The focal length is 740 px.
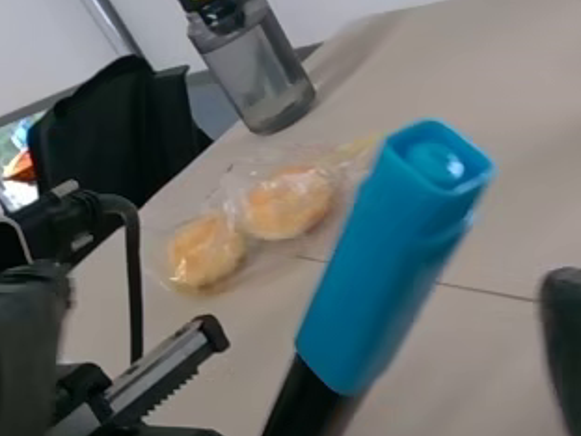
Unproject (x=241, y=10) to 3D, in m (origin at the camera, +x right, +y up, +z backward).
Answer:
(-0.046, 0.194, -0.690)

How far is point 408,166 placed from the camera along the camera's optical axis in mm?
93

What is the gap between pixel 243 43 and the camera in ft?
2.32

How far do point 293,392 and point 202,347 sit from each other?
3.14 inches

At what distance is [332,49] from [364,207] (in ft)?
2.50

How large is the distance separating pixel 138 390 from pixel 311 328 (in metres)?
0.09

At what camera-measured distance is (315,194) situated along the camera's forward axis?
0.50 metres

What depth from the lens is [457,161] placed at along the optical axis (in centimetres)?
9.4

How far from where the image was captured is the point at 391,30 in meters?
0.79

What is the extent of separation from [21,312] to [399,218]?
0.05 m

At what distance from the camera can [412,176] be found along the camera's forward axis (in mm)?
93

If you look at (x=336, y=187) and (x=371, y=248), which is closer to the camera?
(x=371, y=248)

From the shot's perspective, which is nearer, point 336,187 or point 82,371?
point 82,371

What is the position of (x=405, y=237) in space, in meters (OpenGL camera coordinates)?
(0.015, -0.003, -0.097)

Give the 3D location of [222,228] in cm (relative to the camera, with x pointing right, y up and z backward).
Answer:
(-4.9, -0.8, -52.8)

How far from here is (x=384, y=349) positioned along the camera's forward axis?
112mm

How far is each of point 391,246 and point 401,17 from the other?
752mm

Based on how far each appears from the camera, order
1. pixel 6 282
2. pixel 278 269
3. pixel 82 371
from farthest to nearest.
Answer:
pixel 278 269, pixel 82 371, pixel 6 282

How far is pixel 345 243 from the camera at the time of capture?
105 millimetres

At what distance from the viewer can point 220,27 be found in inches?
27.41

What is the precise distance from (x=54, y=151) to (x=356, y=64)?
2.082ft

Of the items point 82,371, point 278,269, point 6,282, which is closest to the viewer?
point 6,282

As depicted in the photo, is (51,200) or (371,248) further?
(51,200)
